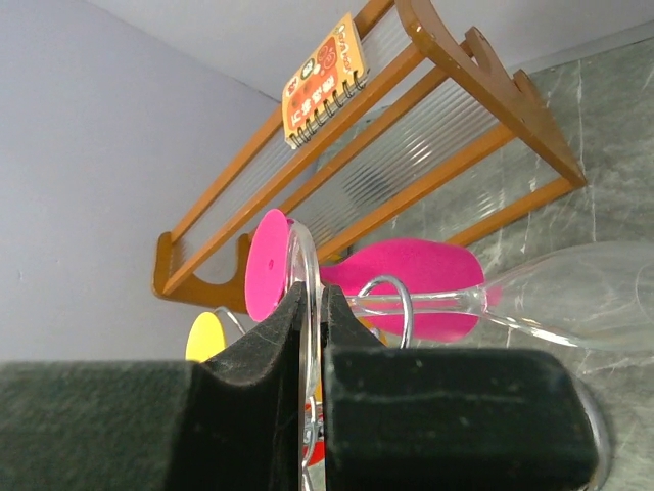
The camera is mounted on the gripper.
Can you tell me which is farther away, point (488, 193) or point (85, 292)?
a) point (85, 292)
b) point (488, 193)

a)

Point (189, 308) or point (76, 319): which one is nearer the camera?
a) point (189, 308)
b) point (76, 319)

b)

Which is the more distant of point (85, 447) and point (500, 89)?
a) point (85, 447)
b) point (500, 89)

b)

